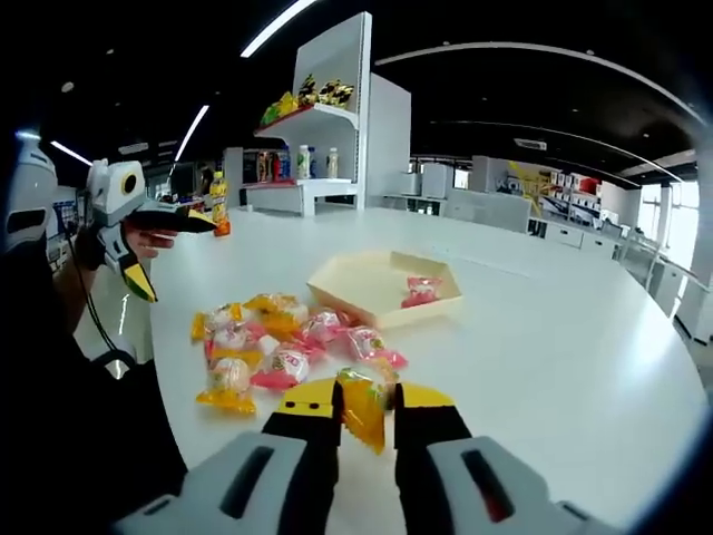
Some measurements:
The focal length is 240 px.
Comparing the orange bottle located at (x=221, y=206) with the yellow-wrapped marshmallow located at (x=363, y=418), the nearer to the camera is the yellow-wrapped marshmallow.
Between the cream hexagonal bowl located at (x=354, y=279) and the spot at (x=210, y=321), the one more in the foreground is the spot at (x=210, y=321).
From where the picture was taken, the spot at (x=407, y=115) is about 313.6 centimeters away.
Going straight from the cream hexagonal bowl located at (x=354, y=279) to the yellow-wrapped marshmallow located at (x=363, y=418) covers 28.9 centimeters.
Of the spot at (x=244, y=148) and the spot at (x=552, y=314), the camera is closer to the spot at (x=552, y=314).
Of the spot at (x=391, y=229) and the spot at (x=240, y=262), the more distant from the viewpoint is the spot at (x=391, y=229).
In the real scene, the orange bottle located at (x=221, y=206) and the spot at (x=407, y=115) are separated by 353.8 centimeters, point to point.
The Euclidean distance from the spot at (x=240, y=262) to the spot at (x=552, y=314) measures 59.1 centimeters.
